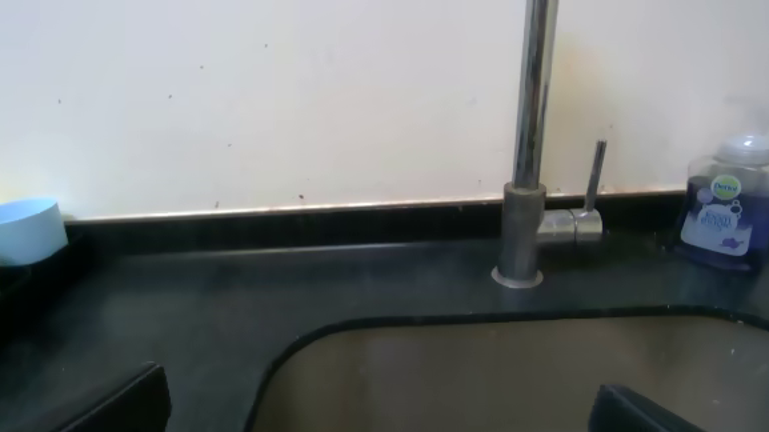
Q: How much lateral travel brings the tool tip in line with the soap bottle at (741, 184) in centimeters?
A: right: 27.7
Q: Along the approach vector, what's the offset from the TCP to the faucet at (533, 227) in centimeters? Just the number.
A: 25.7
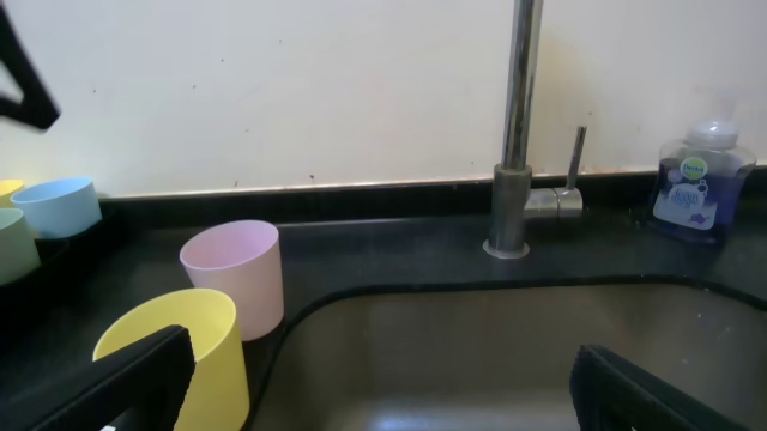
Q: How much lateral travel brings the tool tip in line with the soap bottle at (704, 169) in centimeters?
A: right: 27.3
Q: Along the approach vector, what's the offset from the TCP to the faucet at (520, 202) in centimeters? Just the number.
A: 25.6
